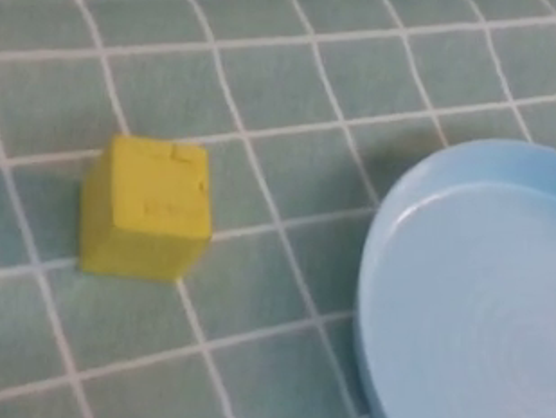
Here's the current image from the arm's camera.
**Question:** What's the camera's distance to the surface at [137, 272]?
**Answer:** 0.368 meters

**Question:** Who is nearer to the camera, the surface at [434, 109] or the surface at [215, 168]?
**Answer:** the surface at [215, 168]

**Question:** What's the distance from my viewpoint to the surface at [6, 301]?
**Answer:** 0.354 meters

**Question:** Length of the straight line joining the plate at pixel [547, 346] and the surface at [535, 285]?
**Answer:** 0.027 meters

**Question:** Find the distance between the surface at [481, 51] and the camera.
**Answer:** 0.504 meters

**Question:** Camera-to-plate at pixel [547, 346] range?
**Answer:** 0.433 meters

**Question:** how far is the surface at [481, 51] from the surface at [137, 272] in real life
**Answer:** 0.216 meters

